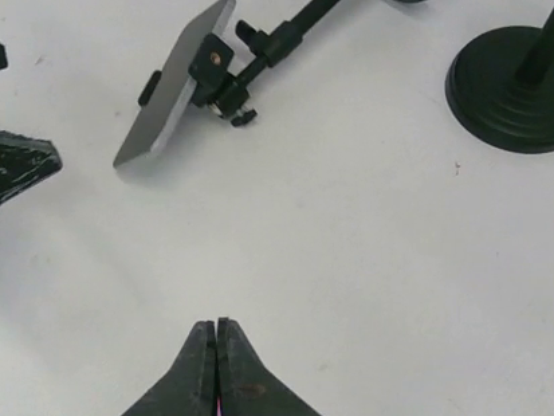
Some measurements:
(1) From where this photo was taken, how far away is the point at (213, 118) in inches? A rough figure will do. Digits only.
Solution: 19
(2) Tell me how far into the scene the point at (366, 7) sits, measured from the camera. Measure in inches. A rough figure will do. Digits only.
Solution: 21
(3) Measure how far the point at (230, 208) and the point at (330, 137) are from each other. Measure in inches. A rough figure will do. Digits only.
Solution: 4
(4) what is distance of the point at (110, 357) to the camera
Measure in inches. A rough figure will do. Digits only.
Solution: 15
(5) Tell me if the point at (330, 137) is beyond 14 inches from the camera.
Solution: Yes.
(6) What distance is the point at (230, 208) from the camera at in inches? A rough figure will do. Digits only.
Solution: 17
